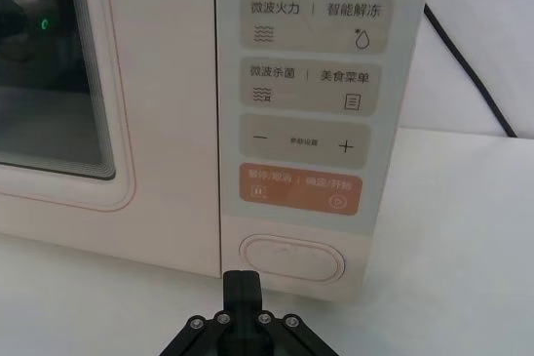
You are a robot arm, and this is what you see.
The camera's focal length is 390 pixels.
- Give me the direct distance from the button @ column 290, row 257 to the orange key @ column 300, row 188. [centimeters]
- Best guess: 4.6 cm.
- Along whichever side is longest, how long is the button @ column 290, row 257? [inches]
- About 2.2 in.
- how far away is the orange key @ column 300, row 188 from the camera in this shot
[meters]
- The depth is 0.189 m.
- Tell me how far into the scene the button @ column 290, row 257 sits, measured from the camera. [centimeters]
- The button @ column 290, row 257 sits about 21.2 cm away.
